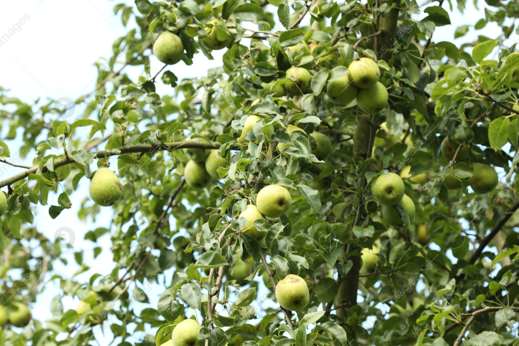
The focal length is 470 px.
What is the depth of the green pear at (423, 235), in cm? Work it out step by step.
Opposite edges: (420, 224), (424, 245)
Physical size ≈ 15.3 cm
Apparent size = √((424 − 420)² + (245 − 224)²) = 21 px
Depth = focal length × physical size ÷ apparent size = 470 × 15.3 ÷ 21 = 342.4 cm
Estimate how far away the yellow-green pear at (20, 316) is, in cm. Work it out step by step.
Opposite edges: (19, 302), (19, 327)
Physical size ≈ 20.7 cm
Apparent size = 327 − 302 = 25 px
Depth = focal length × physical size ÷ apparent size = 470 × 20.7 ÷ 25 = 389.2 cm
